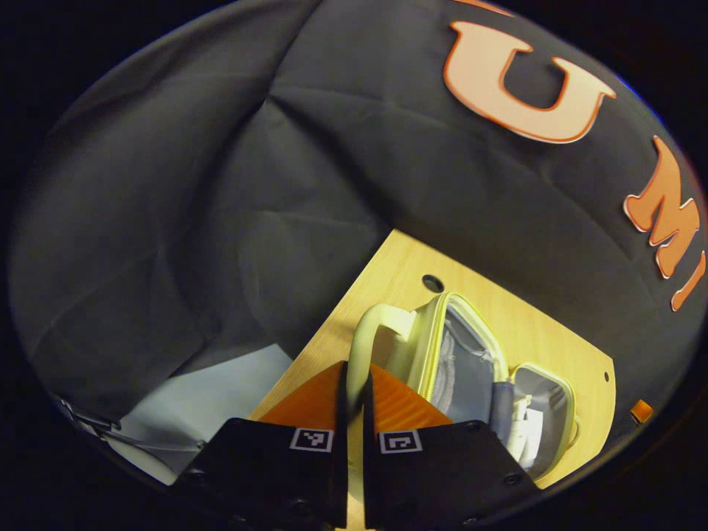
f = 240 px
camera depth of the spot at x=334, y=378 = 12 centimeters
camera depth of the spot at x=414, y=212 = 56 centimeters
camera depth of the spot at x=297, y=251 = 69 centimeters
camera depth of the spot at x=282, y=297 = 74 centimeters
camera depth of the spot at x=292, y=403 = 9 centimeters
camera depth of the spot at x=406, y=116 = 40 centimeters
